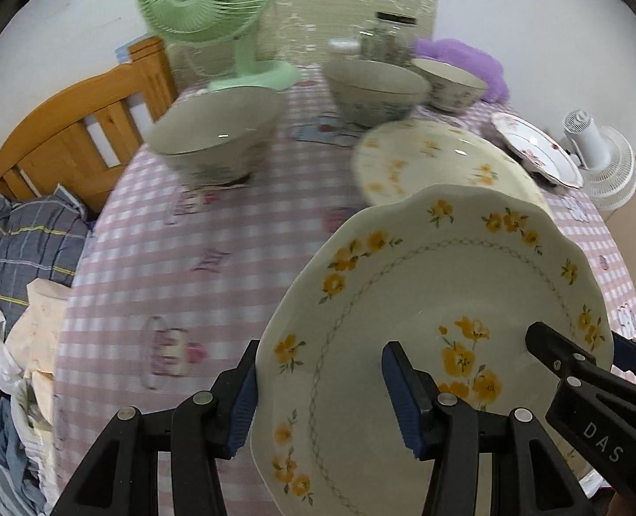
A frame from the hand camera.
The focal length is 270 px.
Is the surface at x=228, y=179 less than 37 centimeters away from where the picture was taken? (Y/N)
Y
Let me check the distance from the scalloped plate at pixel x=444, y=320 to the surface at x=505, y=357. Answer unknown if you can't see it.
approximately 4.6 centimeters
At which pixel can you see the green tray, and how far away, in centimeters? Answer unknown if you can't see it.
unknown
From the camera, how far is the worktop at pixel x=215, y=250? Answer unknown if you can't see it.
approximately 20.7 centimeters
